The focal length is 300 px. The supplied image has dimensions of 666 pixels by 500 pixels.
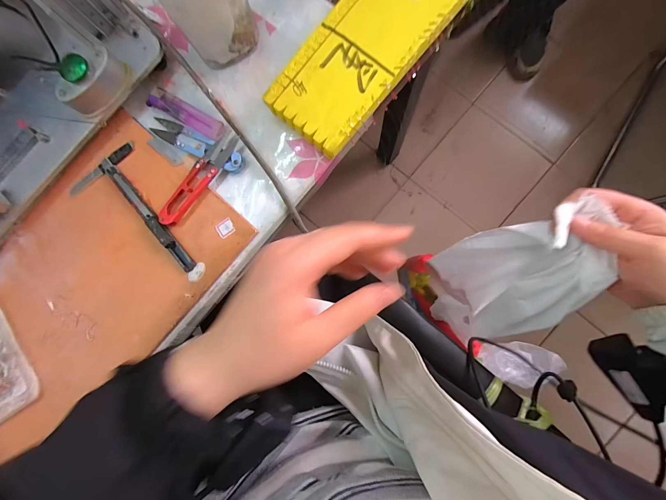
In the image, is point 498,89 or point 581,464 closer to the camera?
point 581,464

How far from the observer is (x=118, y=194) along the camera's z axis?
0.952ft

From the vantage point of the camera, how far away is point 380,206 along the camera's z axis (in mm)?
970

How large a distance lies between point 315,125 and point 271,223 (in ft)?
0.312

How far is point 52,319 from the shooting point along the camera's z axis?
0.290m

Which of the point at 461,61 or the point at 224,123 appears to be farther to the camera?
the point at 461,61

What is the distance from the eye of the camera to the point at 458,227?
908mm

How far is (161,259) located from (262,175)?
0.123 m

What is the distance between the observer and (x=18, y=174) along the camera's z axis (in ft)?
0.949

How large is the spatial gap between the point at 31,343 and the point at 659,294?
552 mm

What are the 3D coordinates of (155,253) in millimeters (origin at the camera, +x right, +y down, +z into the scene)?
(-166, 3, 281)

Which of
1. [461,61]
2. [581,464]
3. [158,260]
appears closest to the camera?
[581,464]

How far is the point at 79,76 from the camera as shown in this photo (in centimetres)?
24.9

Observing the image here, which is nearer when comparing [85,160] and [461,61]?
[85,160]

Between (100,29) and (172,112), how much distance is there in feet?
0.307

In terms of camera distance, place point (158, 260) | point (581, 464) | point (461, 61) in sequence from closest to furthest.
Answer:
point (581, 464)
point (158, 260)
point (461, 61)

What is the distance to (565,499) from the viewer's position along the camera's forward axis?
113mm

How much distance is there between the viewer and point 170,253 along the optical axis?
28.0cm

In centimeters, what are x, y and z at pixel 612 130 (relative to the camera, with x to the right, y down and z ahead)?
(81.6, -34.9, 87.6)

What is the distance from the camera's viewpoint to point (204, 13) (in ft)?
0.750

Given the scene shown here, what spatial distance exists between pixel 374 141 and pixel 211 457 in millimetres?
857

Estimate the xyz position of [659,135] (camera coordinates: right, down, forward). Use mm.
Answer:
(968, -339, 890)

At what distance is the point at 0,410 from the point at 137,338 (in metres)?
0.150
